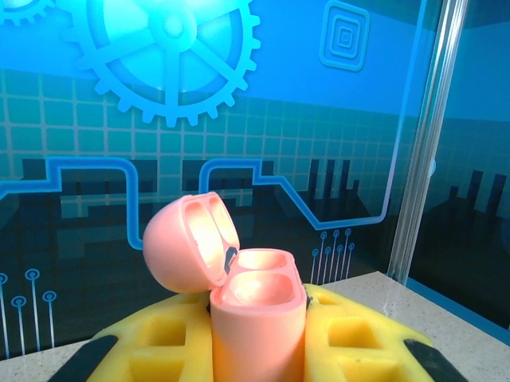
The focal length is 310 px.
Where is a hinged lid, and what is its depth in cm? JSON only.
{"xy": [179, 247], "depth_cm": 6.3}
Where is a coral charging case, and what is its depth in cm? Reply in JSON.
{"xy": [256, 342], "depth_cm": 6.0}
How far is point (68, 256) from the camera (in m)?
0.460
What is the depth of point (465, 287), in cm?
69.7
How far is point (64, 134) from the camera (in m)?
0.423
